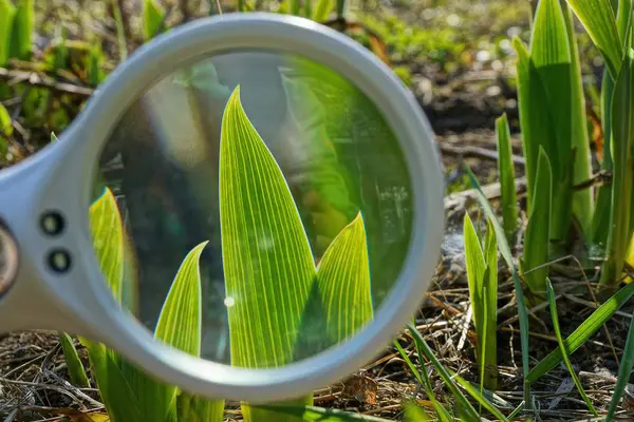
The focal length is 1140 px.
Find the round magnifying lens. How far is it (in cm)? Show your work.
Pixel: (252, 208)
Edges: (96, 186), (410, 227)
Size in pixels = sqrt((410 - 96)^2 + (227 - 186)^2) = 317 px
Real size ≈ 7.4 cm
Depth = focal length * real size / size in pixels = 1140 * 7.4 / 317 = 26.6 cm
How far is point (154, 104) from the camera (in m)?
0.25
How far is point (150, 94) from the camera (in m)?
0.25
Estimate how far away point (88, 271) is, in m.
0.24
